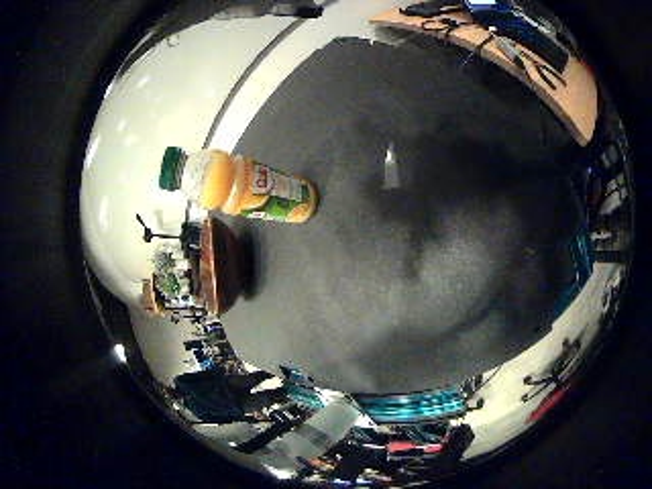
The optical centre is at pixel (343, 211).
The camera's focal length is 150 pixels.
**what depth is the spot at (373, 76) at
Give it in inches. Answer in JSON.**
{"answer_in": 9.2}

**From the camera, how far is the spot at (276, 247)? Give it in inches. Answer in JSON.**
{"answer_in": 10.5}

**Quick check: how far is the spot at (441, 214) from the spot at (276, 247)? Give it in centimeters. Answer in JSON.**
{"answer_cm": 27.7}

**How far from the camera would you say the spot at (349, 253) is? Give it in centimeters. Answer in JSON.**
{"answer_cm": 18.9}

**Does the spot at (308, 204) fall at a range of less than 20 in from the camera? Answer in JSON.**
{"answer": true}

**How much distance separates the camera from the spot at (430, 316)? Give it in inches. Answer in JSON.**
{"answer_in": 5.0}

